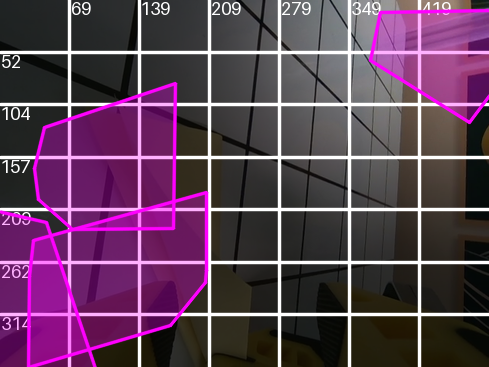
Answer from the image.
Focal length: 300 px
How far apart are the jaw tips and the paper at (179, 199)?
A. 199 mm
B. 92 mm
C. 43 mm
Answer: B. 92 mm
